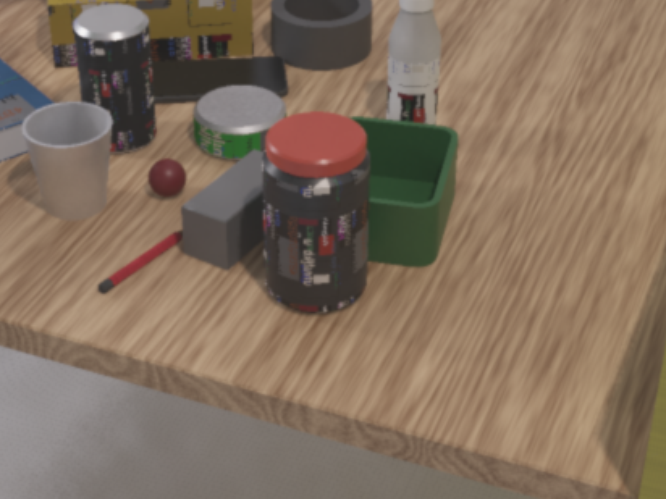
the block at [227, 215] depth from viewpoint ... 1141 millimeters.
farther item, the phone at [214, 76] vs the pencil at [139, 262] ... The phone.
true distance the pencil at [139, 262] to pixel [299, 160] ... 193 millimeters.
excess range of pixel [101, 428] relative to pixel [324, 294] ... 880 millimeters.
camera-to-can at [118, 71] distance ... 1256 millimeters.
range to pixel [299, 160] ... 1039 millimeters.
